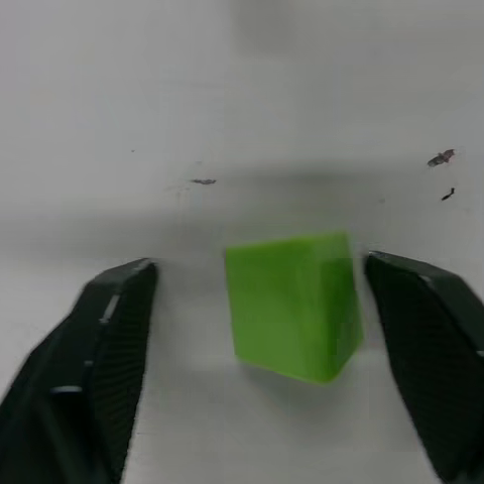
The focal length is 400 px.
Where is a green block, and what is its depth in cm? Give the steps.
Pixel: (291, 291)
Opposite edges: (285, 240), (303, 379)
Size in pixels = sqrt((303 - 285)**2 + (379 - 240)**2) = 140 px
True size ~ 3.1 cm
Distance = focal length * true size / size in pixels = 400 * 3.1 / 140 = 8.9 cm
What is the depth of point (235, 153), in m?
0.102
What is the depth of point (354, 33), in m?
0.103
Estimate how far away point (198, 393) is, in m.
0.097
